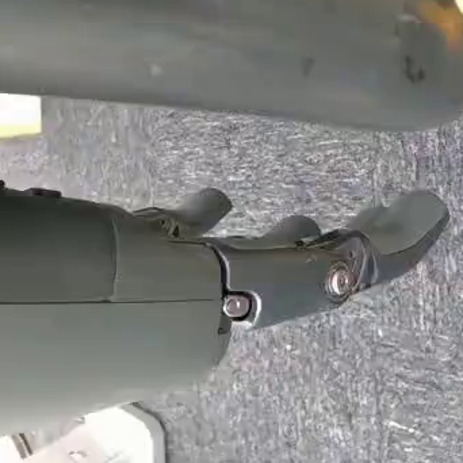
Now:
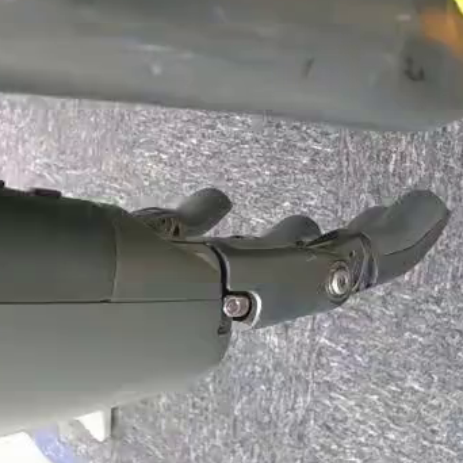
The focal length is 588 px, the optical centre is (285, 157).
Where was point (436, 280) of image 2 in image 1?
out of view
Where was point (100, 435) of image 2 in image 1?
out of view
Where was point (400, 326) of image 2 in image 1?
out of view
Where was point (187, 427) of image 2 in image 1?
out of view
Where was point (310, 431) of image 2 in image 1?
out of view
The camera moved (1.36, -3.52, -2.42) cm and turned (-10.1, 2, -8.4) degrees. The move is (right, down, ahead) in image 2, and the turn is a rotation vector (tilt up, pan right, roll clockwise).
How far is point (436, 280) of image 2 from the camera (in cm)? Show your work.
In image 1: out of view, so can't triangulate
Depth ≈ 63.1 cm
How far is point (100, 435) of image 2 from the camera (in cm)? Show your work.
In image 1: out of view, so can't triangulate
Depth ≈ 113.7 cm
